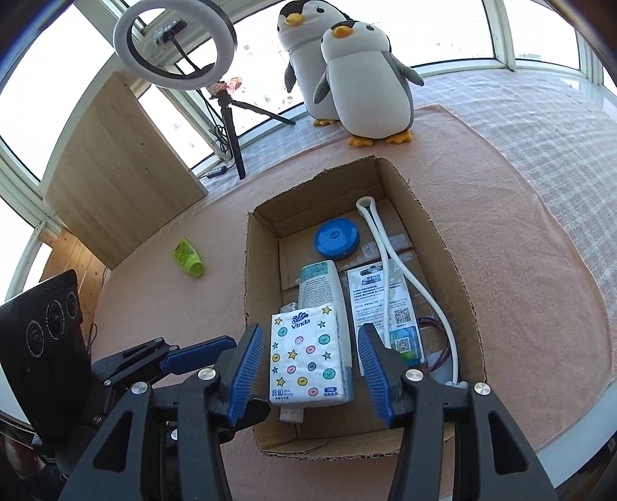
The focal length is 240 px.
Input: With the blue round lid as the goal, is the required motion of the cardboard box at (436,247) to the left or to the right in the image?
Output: Left.
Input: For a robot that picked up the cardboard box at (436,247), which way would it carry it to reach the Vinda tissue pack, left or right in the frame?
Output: Left.
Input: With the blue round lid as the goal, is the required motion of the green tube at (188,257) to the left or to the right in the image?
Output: Right.
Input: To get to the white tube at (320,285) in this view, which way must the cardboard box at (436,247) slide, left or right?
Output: Left.
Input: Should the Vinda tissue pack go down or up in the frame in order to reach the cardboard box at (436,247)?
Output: Up.
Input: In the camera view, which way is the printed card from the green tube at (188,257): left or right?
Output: Right.
